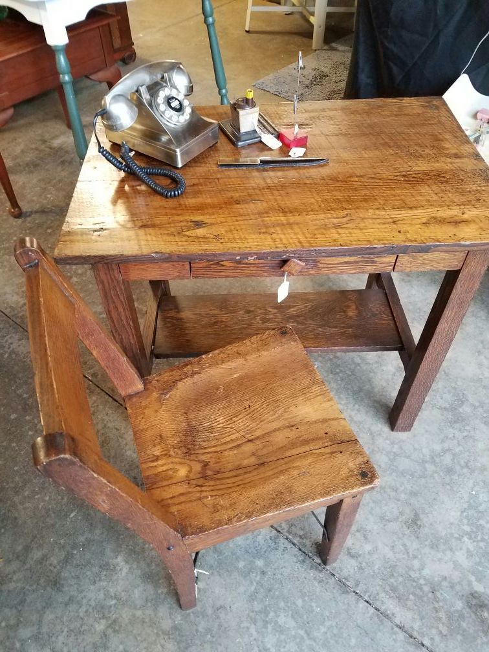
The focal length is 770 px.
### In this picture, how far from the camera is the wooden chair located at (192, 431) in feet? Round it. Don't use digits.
five feet

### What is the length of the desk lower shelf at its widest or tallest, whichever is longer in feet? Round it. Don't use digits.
two feet

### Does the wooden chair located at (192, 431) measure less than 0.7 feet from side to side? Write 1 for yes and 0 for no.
0

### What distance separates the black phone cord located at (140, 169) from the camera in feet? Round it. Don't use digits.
six feet

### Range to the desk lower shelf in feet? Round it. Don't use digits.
seven feet

